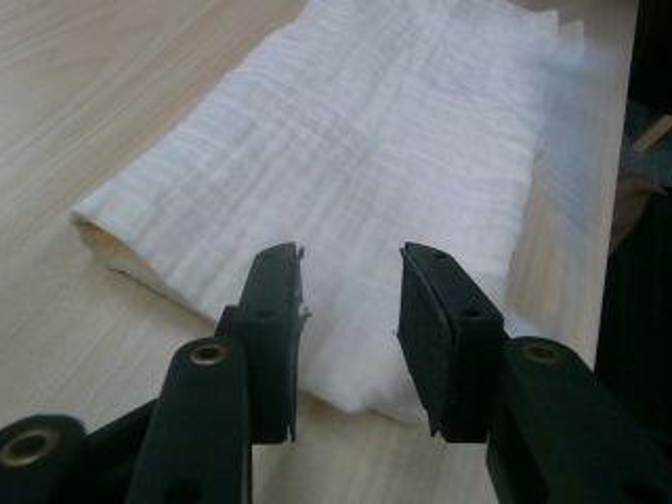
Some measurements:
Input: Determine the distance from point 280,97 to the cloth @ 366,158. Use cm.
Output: approx 5.0 centimetres
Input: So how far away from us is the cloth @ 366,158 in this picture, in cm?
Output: Around 20.2 centimetres.
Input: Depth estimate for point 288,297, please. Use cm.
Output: Roughly 8.3 centimetres.
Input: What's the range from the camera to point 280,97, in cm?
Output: Roughly 21.1 centimetres.
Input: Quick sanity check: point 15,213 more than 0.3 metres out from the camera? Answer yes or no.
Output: No.
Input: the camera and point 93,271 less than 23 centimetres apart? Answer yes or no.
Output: Yes.
